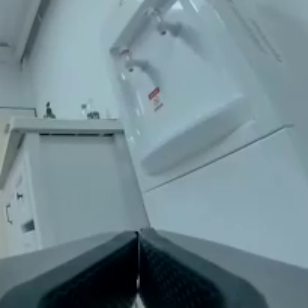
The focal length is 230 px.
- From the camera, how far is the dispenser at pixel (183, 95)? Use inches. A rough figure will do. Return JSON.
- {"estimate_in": 15}
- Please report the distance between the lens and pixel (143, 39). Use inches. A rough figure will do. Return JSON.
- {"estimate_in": 18}
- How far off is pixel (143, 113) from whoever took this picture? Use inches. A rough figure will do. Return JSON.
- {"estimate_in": 19}
